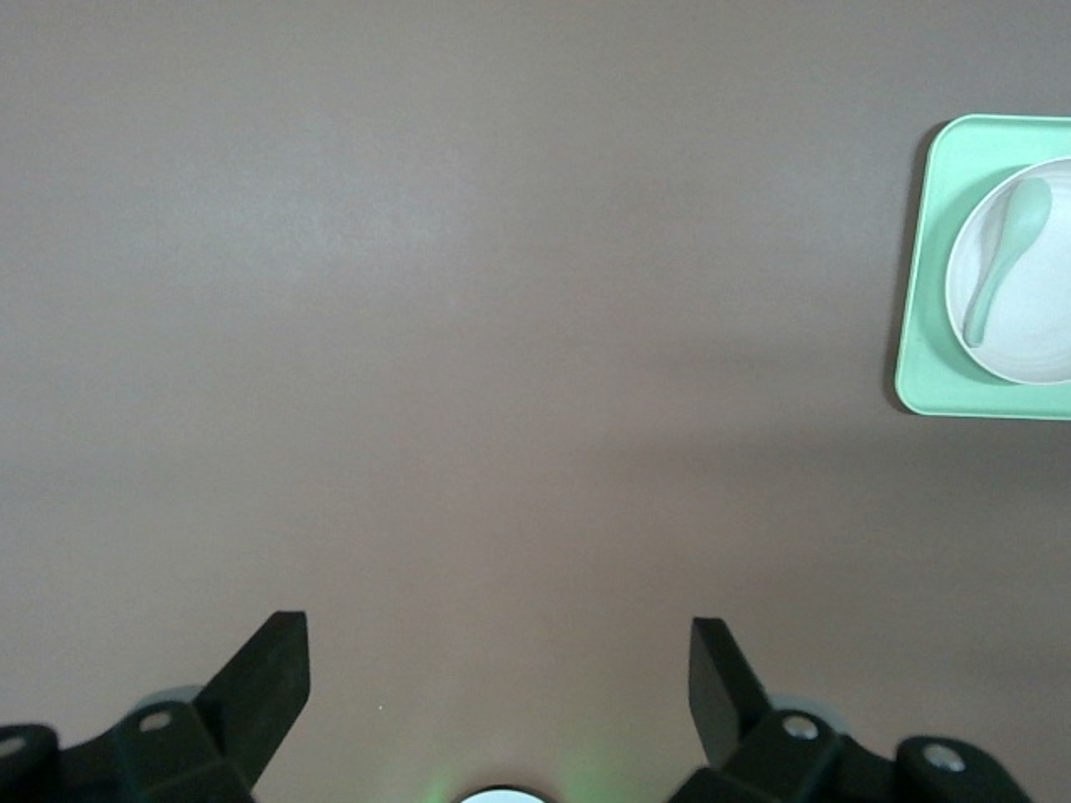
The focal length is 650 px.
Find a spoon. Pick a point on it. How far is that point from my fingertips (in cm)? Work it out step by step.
Where the fingertips would meet: at (500, 653), depth ≈ 16.4 cm
Spoon: at (1028, 209), depth ≈ 56.4 cm
Forward = object depth - fingertip depth = 56.4 - 16.4 = 40.0 cm
Right of the fingertips ≈ 43.8 cm
Down from the fingertips ≈ -23.7 cm
Total distance = sqrt(forward^2 + right^2 + down^2) = sqrt(40.0^2 + 43.8^2 + (-23.7)^2) = 63.9 cm
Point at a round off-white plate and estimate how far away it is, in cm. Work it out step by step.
Pixel: (1024, 350)
Edge pixels: (1008, 179), (1008, 380)
Size in the image = 380 - 179 = 201 px
Physical size ≈ 17.9 cm
Depth = focal length * physical size / size in the image = 650 * 17.9 / 201 = 57.9 cm
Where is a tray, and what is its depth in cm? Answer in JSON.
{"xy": [979, 149], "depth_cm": 56.6}
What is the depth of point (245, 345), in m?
0.608
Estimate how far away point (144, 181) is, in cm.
58.0
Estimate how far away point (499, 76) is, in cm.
56.0
